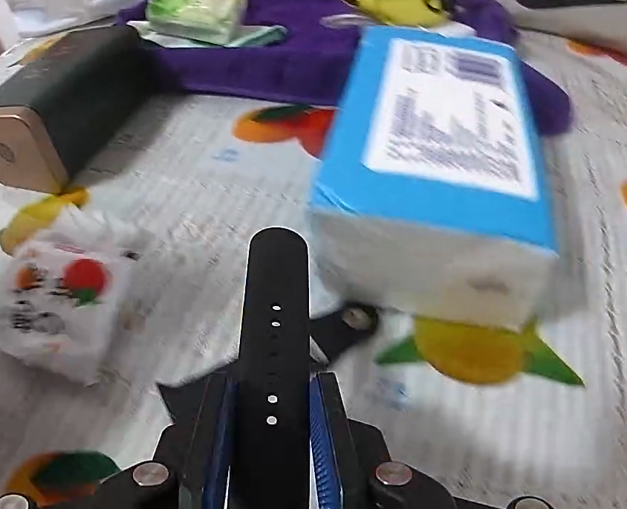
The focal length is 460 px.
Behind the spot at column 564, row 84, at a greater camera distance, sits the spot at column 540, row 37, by 6.4 centimetres.
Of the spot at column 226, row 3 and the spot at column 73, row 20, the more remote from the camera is the spot at column 73, row 20.
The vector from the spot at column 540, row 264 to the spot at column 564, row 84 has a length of 25.7 centimetres.
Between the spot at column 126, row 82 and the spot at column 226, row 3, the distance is 11.9 centimetres.
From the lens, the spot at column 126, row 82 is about 28.7 centimetres away.
